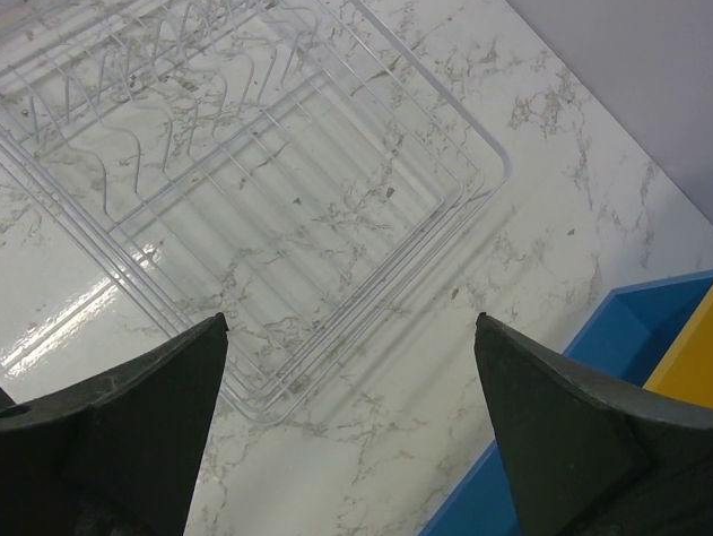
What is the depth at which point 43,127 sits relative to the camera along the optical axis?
40.9 cm

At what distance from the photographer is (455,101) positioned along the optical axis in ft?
1.71

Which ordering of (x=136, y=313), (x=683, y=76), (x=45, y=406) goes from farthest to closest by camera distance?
(x=683, y=76), (x=136, y=313), (x=45, y=406)

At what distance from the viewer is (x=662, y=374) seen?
1.155 feet

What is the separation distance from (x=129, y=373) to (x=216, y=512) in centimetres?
34.8

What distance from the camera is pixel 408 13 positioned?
53.4cm

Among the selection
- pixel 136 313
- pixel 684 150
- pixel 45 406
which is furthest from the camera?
pixel 684 150

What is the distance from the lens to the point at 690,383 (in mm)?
355

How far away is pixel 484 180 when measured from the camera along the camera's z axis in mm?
510

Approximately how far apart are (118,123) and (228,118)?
0.345ft

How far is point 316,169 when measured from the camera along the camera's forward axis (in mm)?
465

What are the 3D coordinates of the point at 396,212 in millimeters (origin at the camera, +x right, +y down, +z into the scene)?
(43, -60, 476)

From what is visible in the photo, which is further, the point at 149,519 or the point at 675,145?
the point at 675,145

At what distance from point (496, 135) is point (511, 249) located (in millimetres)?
141

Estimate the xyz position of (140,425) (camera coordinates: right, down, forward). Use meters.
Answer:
(-0.045, 0.033, 0.091)

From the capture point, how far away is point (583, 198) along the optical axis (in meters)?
0.54

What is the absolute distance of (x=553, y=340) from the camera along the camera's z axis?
49.0cm

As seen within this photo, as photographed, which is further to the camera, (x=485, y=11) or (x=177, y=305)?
(x=485, y=11)

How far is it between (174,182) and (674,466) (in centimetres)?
43.1

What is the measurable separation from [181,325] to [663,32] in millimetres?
589

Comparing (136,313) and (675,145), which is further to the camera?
(675,145)

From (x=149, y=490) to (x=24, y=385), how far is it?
14.23 inches

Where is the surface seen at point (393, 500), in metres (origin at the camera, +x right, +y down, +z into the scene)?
(0.035, 0.220, 0.416)
